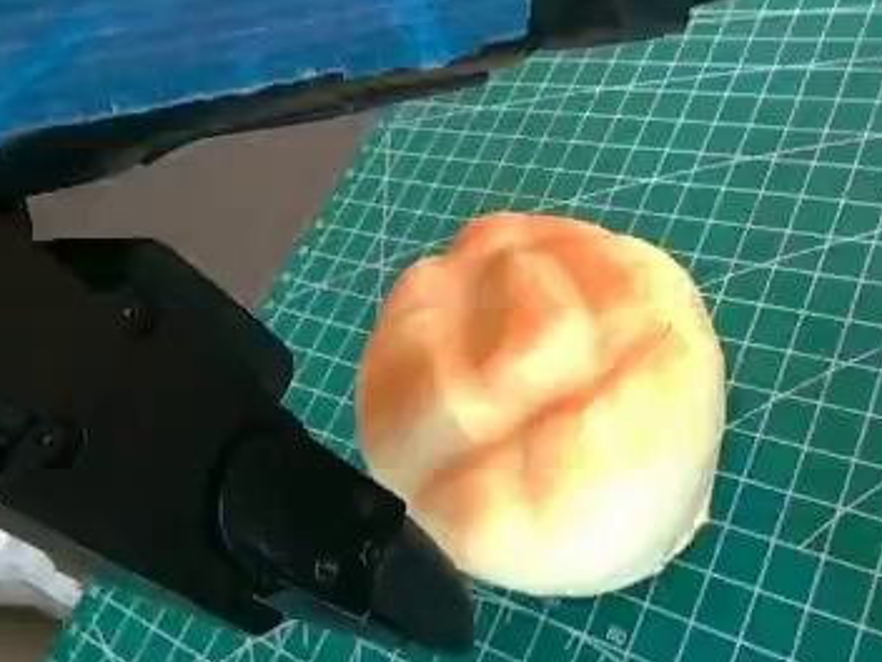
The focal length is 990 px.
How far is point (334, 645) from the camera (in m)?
0.213
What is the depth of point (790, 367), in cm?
20.3
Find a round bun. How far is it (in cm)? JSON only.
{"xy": [544, 367], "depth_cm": 17.3}
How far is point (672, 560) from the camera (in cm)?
19.0
